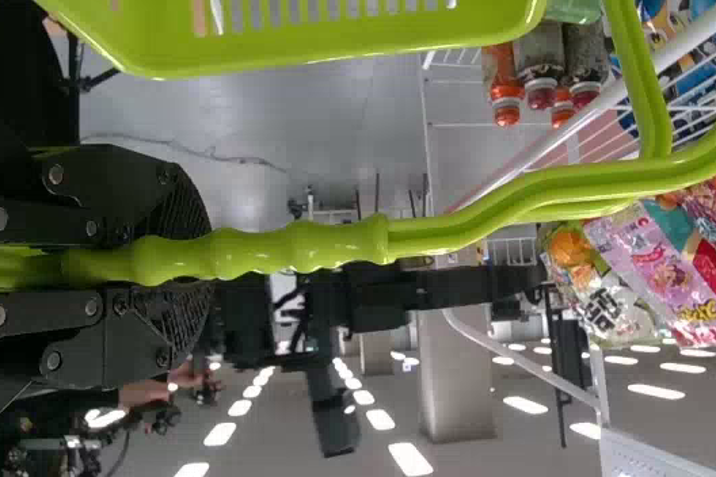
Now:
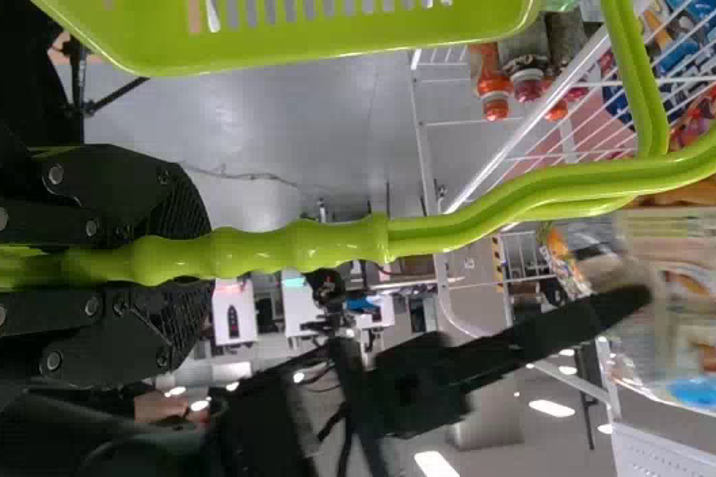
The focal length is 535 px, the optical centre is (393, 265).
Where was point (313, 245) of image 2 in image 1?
moved
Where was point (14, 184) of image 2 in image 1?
on the gripper
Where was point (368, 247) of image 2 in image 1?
moved
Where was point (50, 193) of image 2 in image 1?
on the gripper
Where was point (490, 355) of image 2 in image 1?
moved
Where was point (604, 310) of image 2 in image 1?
moved
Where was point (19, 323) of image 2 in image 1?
on the gripper
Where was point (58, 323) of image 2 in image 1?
on the gripper
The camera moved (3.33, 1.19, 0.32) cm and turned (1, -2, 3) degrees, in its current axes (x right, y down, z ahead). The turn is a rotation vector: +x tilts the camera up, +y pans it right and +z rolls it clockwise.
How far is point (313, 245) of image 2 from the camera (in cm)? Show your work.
Same point in image 1: it moved, so can't triangulate
Depth by eye ≈ 14.4 cm
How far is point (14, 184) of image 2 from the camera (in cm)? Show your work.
Same point in image 1: it moves with the camera, so can't triangulate
Depth by eye ≈ 12.8 cm
